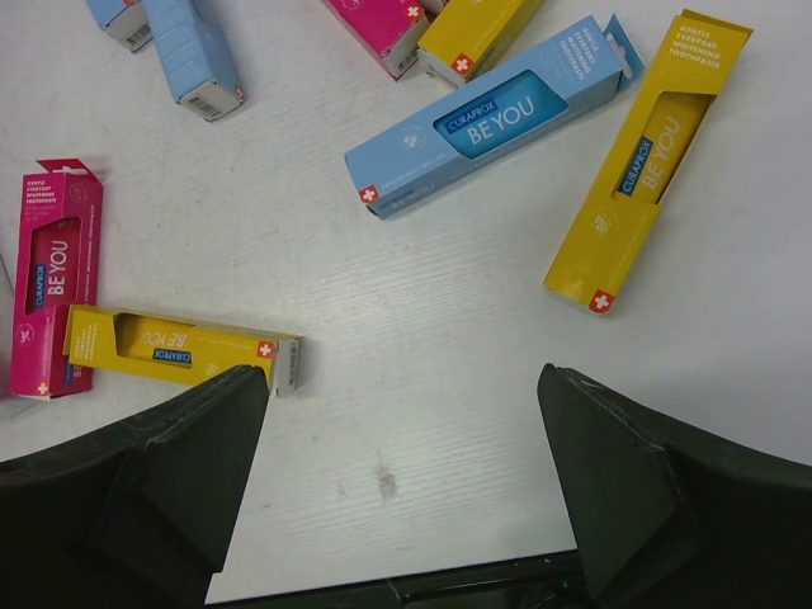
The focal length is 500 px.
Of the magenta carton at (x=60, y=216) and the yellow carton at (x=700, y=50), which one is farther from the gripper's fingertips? The magenta carton
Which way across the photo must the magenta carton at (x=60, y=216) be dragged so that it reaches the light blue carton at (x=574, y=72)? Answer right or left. Right
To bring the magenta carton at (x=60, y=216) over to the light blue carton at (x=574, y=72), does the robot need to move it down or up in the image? Up
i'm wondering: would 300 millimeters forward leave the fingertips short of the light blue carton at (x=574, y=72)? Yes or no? No
